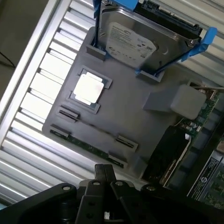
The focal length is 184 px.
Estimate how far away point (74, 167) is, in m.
0.34
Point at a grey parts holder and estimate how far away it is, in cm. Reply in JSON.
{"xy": [128, 109], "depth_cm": 32.1}
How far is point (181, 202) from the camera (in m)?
0.09
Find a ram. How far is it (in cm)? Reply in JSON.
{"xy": [86, 145], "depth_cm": 31.9}
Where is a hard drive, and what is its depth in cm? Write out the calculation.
Location: (136, 39)
Endpoints: (100, 13), (182, 54)
Size in the image = √((182 - 100)² + (54 - 13)²) = 92 px
Actual size ≈ 9.7 cm
Distance from the camera = focal length · actual size / size in the image = 184 · 9.7 / 92 = 19.4 cm
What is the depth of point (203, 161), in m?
0.31
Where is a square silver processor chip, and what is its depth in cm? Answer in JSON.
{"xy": [88, 88], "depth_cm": 30.8}
